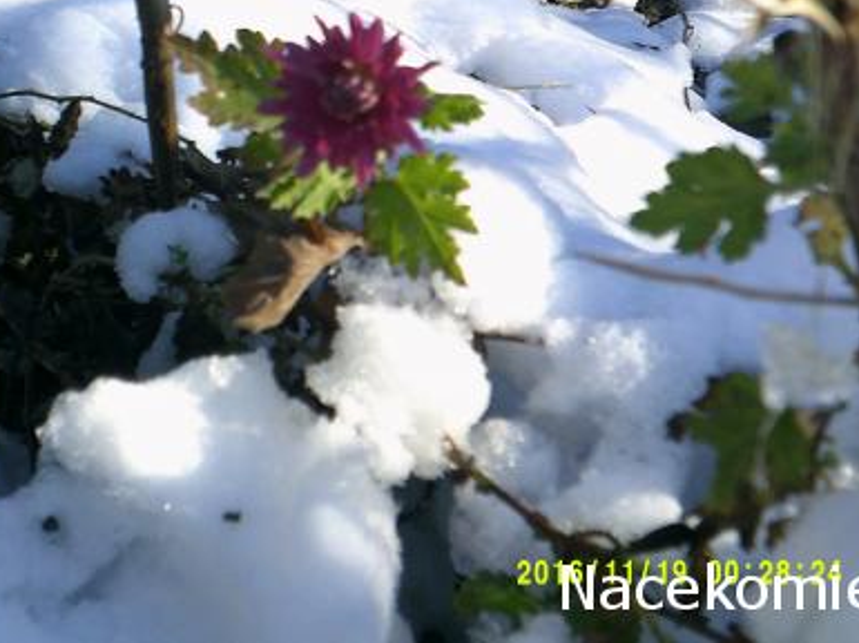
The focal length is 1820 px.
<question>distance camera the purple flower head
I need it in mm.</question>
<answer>approx. 656 mm</answer>
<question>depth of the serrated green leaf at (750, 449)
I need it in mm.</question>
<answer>approx. 620 mm</answer>
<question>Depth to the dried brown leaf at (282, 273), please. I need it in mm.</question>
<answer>approx. 691 mm</answer>
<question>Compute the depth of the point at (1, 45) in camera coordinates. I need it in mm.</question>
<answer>approx. 877 mm</answer>
